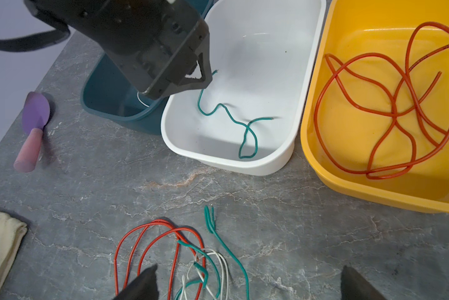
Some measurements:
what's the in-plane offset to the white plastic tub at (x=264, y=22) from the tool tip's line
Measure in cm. 2.9 right / 11.8 up
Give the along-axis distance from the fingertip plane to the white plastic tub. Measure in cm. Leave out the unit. 31.4
